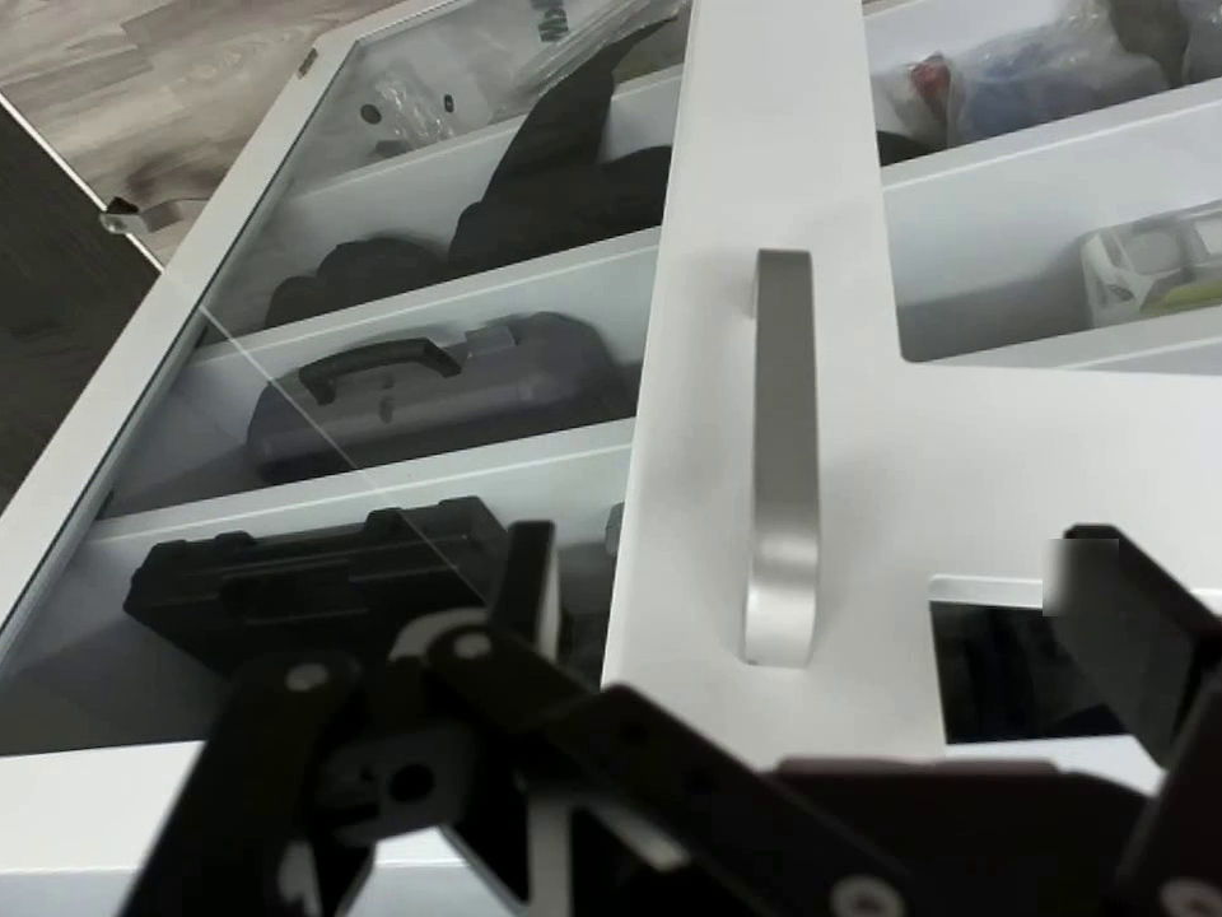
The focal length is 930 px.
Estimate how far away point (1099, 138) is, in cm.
61.7
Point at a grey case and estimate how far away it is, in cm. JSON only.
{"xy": [406, 399], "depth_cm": 78.7}
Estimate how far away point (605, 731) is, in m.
0.09
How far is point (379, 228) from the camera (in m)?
1.06
